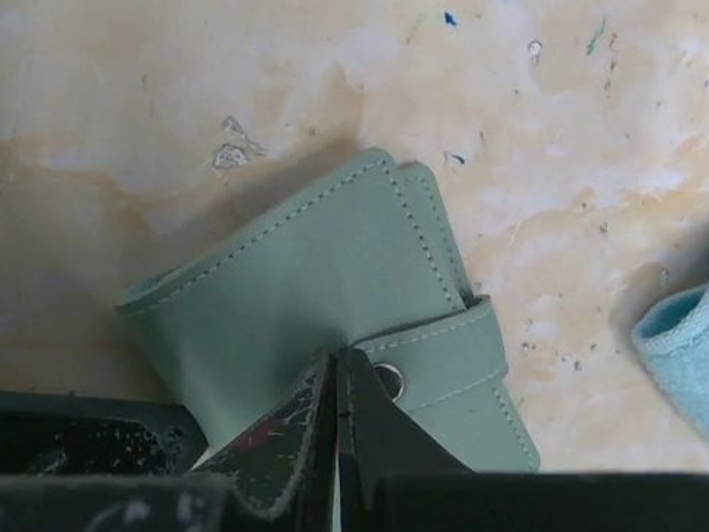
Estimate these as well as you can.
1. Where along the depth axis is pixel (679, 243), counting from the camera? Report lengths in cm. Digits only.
19.6
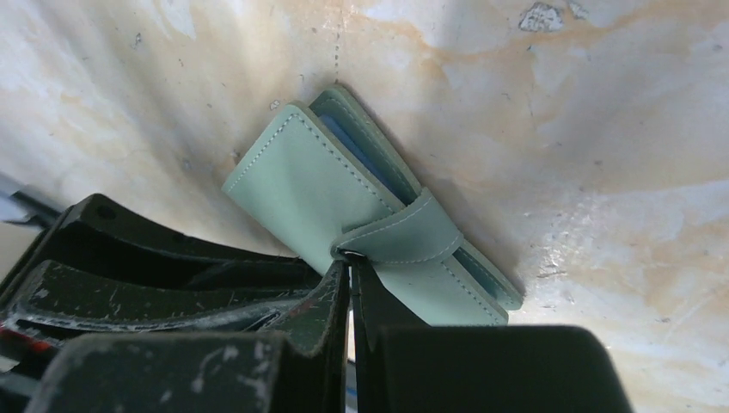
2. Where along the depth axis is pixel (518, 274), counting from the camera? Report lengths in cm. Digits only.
12.2
